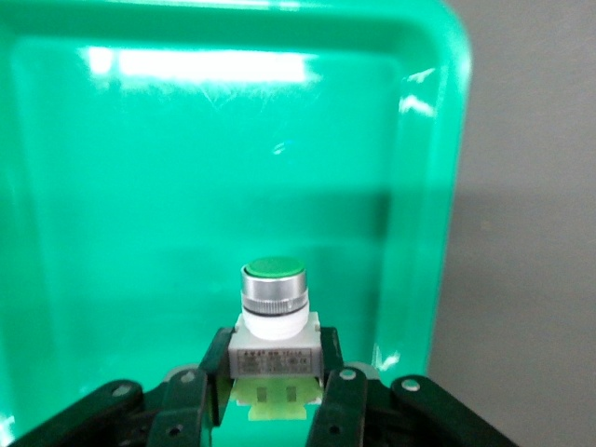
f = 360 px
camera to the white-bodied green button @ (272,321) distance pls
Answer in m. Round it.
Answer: About 0.14 metres.
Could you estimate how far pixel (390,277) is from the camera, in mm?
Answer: Depth: 217 millimetres.
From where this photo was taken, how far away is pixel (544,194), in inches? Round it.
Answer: Pixel (544,194) sits about 8 inches away.
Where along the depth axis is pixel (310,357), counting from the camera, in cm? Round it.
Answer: Pixel (310,357) sits about 14 centimetres away.
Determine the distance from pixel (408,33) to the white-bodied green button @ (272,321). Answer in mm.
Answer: 150 millimetres or so.
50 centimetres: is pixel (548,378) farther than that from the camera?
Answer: nope
